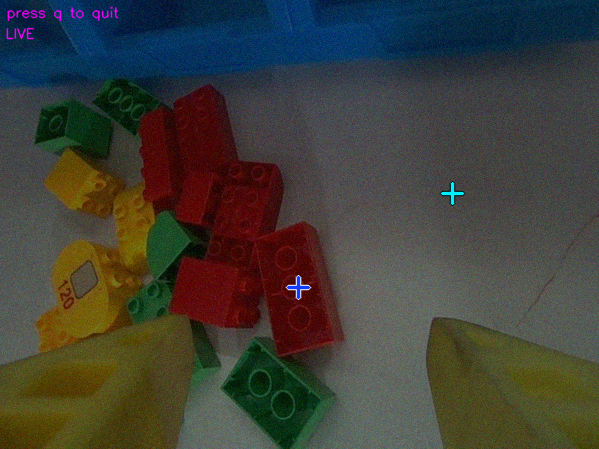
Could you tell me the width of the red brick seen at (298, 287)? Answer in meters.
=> roughly 0.034 m
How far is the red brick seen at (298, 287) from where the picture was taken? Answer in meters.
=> Depth: 0.232 m.
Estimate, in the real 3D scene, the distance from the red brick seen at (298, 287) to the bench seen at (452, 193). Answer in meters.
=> About 0.096 m, straight-line.
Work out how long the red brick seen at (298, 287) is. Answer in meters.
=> I'd say 0.064 m.
